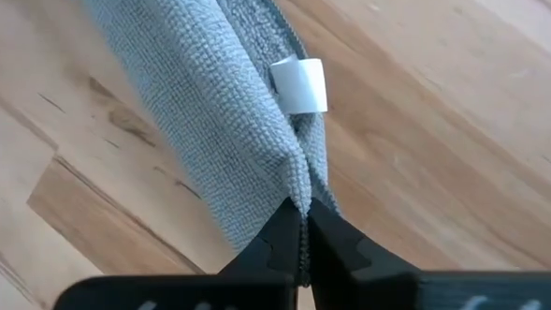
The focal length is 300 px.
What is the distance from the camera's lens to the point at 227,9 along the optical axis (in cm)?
13.6

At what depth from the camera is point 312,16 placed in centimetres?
13.6

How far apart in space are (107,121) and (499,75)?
0.609ft

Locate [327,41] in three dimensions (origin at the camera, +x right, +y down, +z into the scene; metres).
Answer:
(0.023, -0.050, 0.135)

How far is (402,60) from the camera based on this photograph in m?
0.130

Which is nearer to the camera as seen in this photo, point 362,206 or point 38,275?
point 362,206

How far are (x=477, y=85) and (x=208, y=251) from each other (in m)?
0.146

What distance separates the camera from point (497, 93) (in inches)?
4.91

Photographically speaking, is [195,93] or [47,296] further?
[47,296]

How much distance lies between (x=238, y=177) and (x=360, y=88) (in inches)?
2.65

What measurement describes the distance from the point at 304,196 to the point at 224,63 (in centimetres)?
6.2

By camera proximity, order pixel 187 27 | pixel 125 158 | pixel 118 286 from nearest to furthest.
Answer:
pixel 118 286 → pixel 187 27 → pixel 125 158

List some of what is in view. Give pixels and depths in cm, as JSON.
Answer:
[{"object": "white tag", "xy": [299, 85], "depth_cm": 13.0}]

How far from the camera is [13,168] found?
17.5 cm

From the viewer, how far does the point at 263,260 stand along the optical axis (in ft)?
0.203

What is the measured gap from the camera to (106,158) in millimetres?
162

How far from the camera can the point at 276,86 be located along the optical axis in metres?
0.132

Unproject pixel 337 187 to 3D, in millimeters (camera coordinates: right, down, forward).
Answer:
(29, 15, 141)
